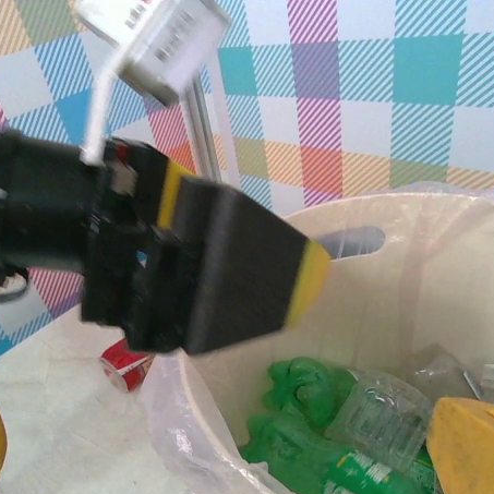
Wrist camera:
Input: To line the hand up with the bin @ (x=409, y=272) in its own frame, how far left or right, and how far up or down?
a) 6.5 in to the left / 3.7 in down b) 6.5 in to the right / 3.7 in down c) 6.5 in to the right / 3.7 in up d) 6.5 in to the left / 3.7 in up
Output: b) 6.5 in to the right / 3.7 in down
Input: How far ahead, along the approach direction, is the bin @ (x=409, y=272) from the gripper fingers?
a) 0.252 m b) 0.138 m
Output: a) 0.252 m
